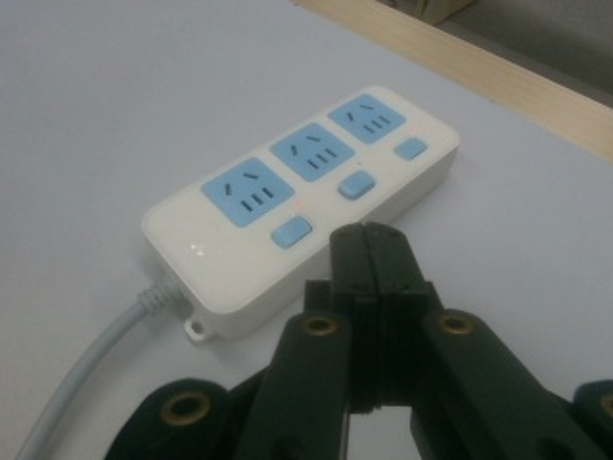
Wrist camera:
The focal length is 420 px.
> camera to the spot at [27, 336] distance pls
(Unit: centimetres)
18.9 cm.
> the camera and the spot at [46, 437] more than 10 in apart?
No.
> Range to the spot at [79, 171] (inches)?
9.8 in.
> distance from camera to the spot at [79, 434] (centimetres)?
16.6 cm.
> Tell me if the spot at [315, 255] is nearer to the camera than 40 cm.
Yes.
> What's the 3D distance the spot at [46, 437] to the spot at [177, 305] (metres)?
0.068 m.
